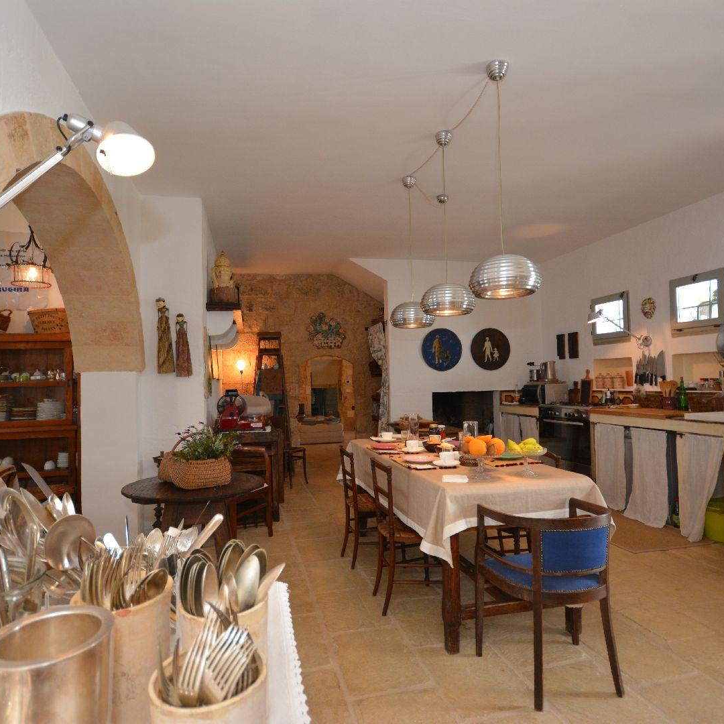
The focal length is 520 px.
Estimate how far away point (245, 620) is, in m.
0.710
